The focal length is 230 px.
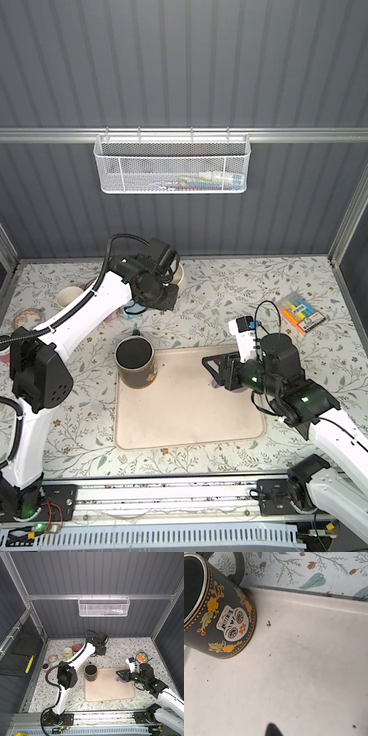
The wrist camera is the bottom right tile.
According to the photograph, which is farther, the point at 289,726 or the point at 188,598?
the point at 289,726

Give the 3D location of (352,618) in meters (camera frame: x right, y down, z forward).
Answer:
(0.079, -0.029, 0.284)

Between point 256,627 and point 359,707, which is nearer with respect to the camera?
point 359,707

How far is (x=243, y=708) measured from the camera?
308 mm

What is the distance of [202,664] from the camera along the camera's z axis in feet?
1.168

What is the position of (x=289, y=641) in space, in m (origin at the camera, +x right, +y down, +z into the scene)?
(0.013, -0.005, 0.307)

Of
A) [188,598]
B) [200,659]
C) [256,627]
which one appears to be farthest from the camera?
[200,659]

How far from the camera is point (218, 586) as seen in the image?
25.7 cm

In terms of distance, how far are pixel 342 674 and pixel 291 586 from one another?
12.6cm

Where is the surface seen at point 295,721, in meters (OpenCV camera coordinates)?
(0.016, 0.075, 0.279)

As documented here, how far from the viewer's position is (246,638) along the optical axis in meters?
0.322

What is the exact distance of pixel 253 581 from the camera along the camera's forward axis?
365 millimetres

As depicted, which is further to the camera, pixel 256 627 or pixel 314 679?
pixel 256 627

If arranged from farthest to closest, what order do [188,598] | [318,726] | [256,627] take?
[256,627]
[318,726]
[188,598]

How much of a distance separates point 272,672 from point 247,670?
3.6 centimetres

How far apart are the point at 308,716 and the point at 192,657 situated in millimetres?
194

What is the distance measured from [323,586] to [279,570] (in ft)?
0.231

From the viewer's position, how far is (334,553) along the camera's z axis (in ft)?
1.044

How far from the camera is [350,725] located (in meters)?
0.259

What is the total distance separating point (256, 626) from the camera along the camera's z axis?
334mm

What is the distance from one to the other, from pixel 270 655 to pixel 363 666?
102mm

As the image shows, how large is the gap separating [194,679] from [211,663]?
38 mm

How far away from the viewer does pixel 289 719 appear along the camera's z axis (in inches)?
11.12
